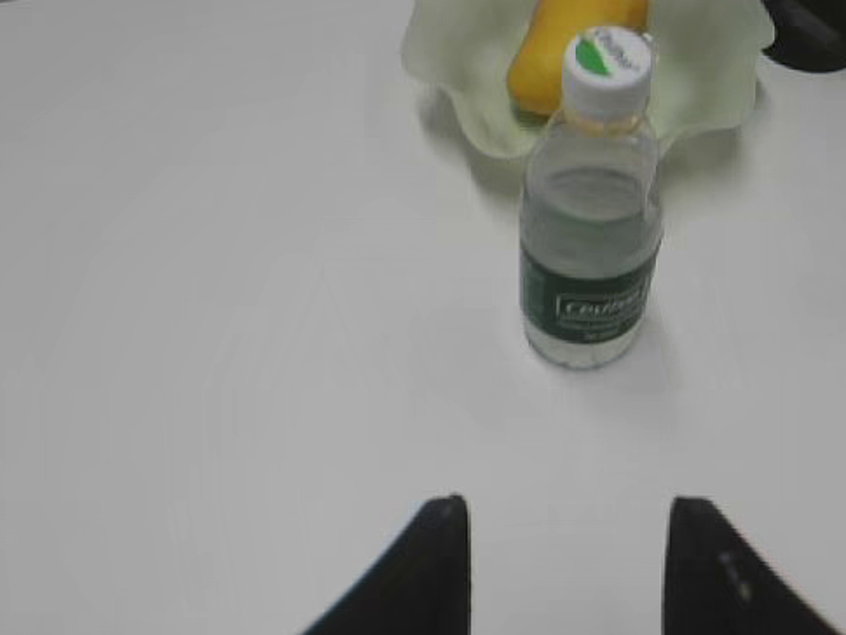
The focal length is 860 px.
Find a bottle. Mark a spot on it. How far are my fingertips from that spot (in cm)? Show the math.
Where the fingertips would meet: pixel (567, 584), depth ≈ 12.0 cm
Bottle: pixel (592, 231), depth ≈ 34.1 cm
Ahead = object depth - fingertip depth = 34.1 - 12.0 = 22.1 cm
Right of the fingertips ≈ 1.5 cm
Down from the fingertips ≈ -7.5 cm
Total distance = sqrt(ahead^2 + right^2 + down^2) = sqrt(22.1^2 + 1.5^2 + (-7.5)^2) = 23.4 cm
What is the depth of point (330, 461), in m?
0.393
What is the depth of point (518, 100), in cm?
50.0
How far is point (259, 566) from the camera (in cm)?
36.6
